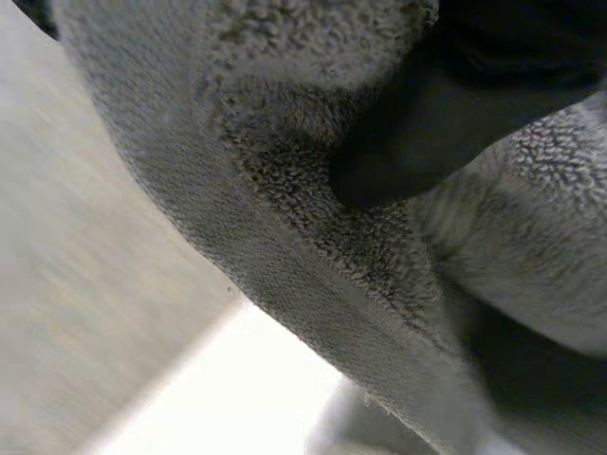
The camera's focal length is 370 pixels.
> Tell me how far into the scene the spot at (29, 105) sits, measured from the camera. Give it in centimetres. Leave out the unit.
51.3
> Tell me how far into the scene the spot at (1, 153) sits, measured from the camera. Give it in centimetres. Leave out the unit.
50.0
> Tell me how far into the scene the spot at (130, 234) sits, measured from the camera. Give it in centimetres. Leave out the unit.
57.3
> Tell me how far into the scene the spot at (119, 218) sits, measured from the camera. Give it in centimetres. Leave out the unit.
56.6
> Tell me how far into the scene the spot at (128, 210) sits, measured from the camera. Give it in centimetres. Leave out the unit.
57.1
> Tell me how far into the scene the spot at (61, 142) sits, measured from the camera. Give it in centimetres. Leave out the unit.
53.0
